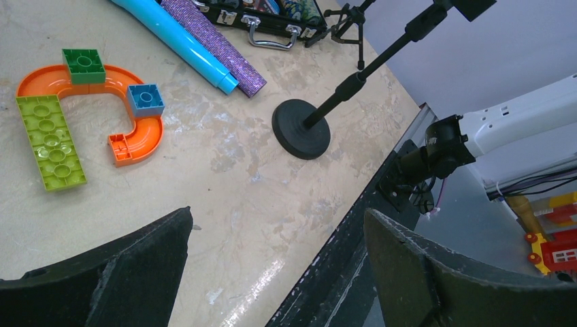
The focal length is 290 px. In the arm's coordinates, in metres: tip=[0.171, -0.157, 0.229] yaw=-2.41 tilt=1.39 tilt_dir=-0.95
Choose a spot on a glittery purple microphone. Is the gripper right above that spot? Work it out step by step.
Glittery purple microphone: pixel (195, 27)
Going straight down, the gripper lands at: (176, 274)
Error right in the picture ≈ -0.045 m, after correcting for the viewing angle (in raw pixels, the point is right of the landing spot)
Error up in the picture ≈ 0.329 m
Picture right, in the arm's axes = (cos(yaw), sin(yaw)) = (cos(-2.41), sin(-2.41)) = (-0.744, -0.668)
Picture up, in the arm's axes = (-sin(yaw), cos(yaw)) = (0.668, -0.744)
Move = error right * picture right + error up * picture up = -0.045 * (-0.744, -0.668) + 0.329 * (0.668, -0.744) = (0.253, -0.215) m
Goal = tip + move = (0.171, -0.157) + (0.253, -0.215) = (0.424, -0.372) m
Length of the move = sqrt(0.253^2 + (-0.215)^2) = 0.332 m
Lined up (within 0.02 m)? 0.332 >= 0.02, so no
